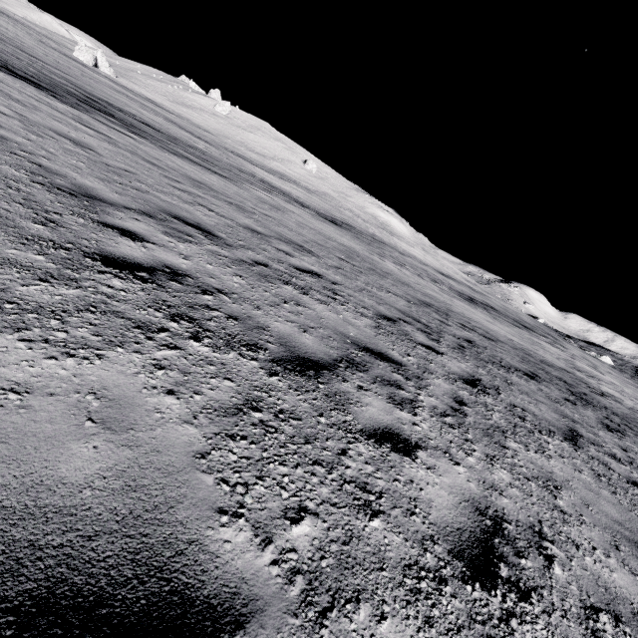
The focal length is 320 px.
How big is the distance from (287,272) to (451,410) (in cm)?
385

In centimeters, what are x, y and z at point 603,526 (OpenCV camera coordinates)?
(323, 236, 362)

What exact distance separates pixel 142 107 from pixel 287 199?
23609mm

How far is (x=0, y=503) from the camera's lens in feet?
4.16

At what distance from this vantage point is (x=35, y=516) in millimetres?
1286

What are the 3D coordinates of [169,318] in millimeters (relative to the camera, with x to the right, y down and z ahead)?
(-1387, -5, 2969)

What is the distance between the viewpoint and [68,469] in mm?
1491

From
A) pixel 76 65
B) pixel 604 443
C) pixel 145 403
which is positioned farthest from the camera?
pixel 76 65

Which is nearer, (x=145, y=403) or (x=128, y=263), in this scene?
(x=145, y=403)

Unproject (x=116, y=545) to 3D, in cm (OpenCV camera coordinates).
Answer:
(-85, 95, 133)

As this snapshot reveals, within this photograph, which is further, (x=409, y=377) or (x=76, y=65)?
(x=76, y=65)

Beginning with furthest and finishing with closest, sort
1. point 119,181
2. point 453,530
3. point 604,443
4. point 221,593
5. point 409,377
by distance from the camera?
1. point 604,443
2. point 119,181
3. point 409,377
4. point 453,530
5. point 221,593

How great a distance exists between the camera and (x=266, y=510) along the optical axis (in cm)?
179

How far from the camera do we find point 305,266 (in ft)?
25.1

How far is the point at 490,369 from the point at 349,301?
4073 mm

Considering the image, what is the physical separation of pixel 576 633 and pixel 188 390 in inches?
122

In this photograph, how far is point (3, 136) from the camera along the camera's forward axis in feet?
16.8

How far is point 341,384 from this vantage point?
3492mm

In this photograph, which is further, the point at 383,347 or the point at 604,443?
the point at 604,443

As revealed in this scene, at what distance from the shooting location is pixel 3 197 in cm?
339

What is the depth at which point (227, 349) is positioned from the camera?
3.00m

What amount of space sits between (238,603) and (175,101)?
83.4 m

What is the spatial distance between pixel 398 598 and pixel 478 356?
25.4 feet
